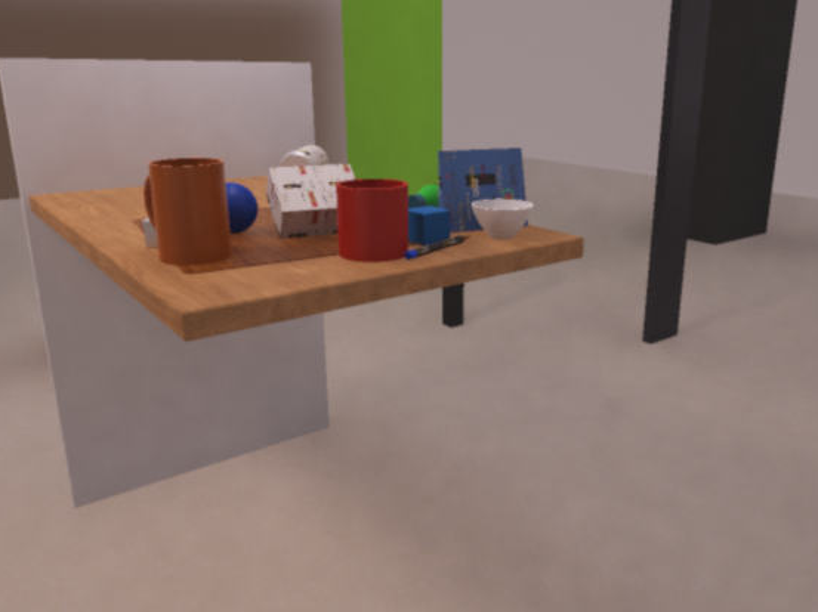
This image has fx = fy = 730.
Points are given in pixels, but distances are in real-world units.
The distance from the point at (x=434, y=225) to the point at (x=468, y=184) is 11.9 cm.
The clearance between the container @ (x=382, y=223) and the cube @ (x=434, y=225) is 2.7 cm.
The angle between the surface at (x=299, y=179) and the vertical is 55 degrees.
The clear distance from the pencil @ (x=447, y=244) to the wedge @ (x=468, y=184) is 4.7 cm.
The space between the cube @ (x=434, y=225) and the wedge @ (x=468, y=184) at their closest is 3.3 cm.
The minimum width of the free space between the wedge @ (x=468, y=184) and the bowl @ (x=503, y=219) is 1.7 cm.
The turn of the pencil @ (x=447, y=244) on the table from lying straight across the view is 51 degrees.
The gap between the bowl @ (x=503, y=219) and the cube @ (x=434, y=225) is 3.9 cm.
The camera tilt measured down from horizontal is 18 degrees.
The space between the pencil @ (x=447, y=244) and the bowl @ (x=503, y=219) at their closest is 2.0 cm.
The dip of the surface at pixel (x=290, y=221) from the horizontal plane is 55 degrees.
